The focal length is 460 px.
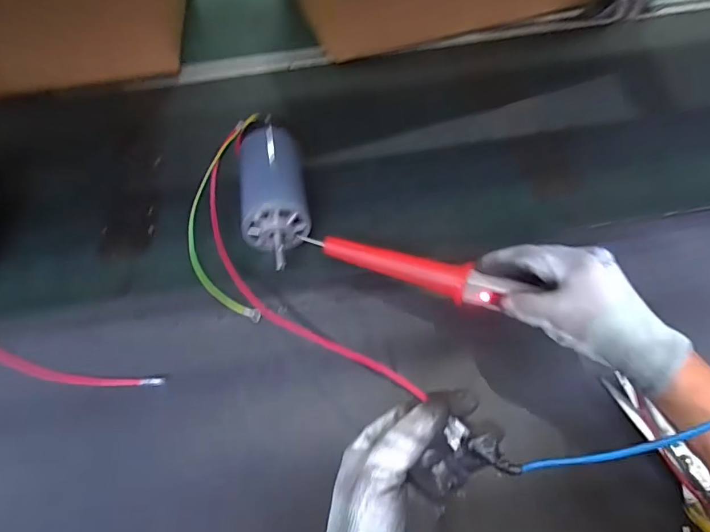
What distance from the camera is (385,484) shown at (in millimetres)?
281

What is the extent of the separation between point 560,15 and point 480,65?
17.0 centimetres

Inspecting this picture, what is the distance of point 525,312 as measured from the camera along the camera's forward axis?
14.58 inches

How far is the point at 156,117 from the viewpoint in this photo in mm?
652

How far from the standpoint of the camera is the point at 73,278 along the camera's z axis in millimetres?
520

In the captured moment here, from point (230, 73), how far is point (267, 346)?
485 mm

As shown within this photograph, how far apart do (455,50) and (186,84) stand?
437 millimetres

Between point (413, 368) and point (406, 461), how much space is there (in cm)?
16.3

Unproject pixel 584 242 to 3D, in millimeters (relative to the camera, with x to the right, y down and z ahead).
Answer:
(262, -27, 534)

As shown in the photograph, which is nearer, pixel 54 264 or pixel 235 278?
pixel 235 278

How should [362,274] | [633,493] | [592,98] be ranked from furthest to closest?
[592,98]
[362,274]
[633,493]

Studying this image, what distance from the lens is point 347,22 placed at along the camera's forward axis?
744 millimetres

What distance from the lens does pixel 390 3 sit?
29.81 inches

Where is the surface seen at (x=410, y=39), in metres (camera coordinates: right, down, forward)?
(0.094, -0.389, 0.787)

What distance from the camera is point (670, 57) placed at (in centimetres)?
73.9

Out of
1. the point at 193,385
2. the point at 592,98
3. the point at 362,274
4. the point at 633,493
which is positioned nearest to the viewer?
the point at 633,493

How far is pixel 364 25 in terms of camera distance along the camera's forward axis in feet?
2.481

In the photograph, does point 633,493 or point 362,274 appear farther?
point 362,274

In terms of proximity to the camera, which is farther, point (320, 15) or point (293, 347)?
point (320, 15)

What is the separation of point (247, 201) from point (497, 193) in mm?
305

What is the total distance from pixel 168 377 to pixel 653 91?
0.757 m

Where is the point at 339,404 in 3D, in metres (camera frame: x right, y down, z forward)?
(-0.015, 0.128, 0.422)

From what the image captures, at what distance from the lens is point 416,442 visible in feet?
0.953
